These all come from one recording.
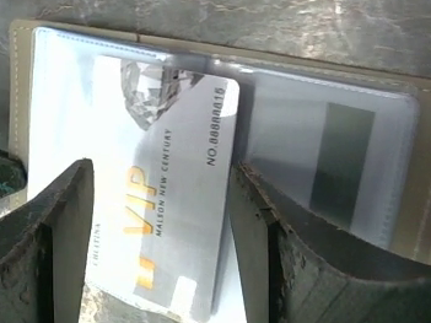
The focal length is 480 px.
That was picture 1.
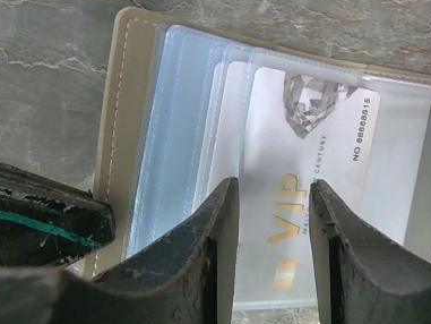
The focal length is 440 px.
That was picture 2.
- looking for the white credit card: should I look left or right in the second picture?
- right
